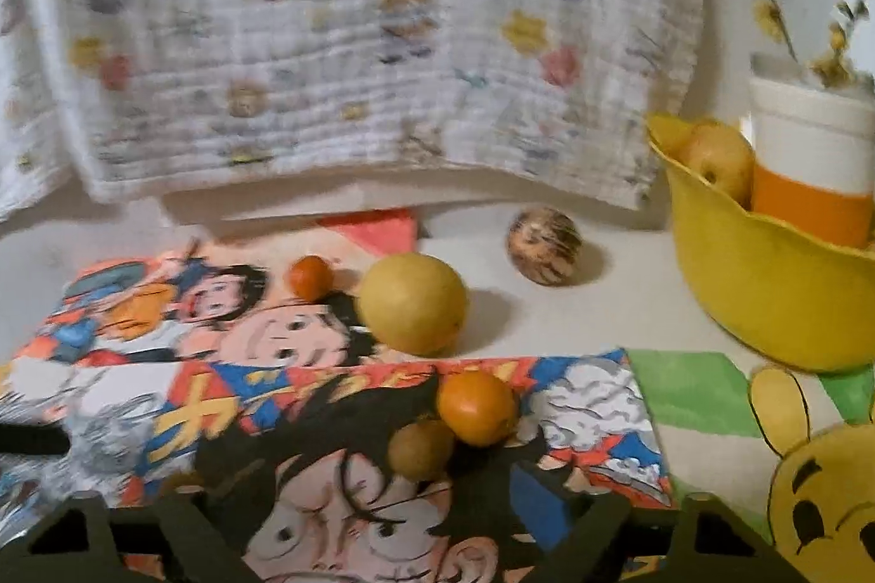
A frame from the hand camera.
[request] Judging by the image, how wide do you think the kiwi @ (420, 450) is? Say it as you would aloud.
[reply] twenty-seven millimetres
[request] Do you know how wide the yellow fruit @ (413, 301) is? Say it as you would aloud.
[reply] sixty-one millimetres
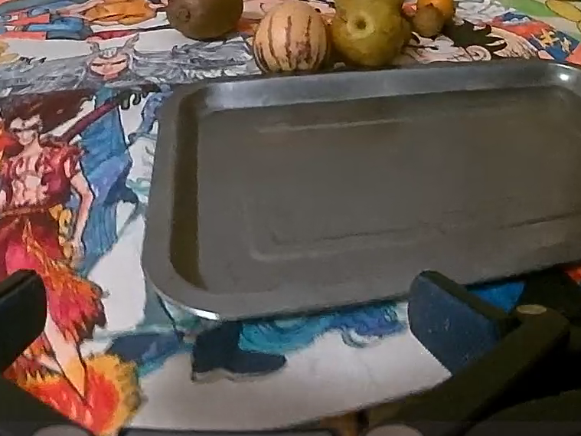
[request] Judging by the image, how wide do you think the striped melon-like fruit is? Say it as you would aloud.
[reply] fifty millimetres
